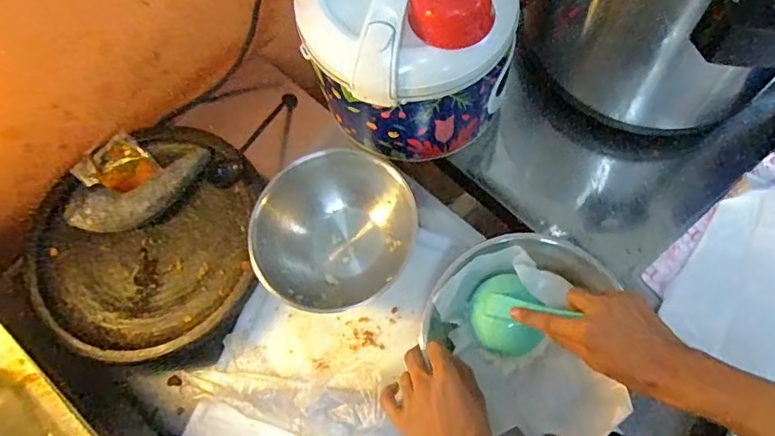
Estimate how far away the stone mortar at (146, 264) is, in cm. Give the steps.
Endpoints: (24, 277), (255, 277)
Real span ≈ 29.3 cm
Apparent span = 255 − 24 = 231 px
Focal length ≈ 540 px
Distance = focal length × real span / apparent span = 540 × 29.3 / 231 = 68.5 cm
